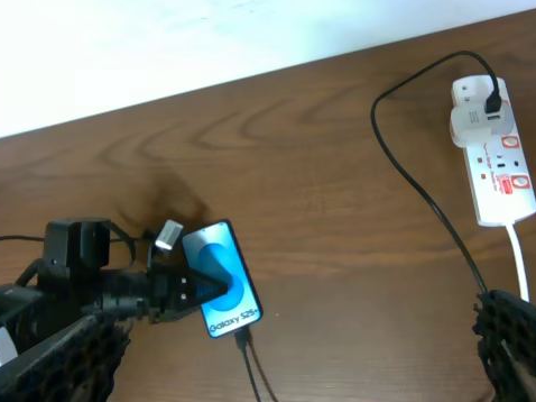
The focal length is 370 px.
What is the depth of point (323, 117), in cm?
57.5
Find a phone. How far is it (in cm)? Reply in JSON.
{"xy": [212, 249], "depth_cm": 54.9}
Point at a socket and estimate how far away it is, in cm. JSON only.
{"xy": [498, 171], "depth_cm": 44.9}
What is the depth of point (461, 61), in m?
0.537
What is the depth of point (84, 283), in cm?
42.9
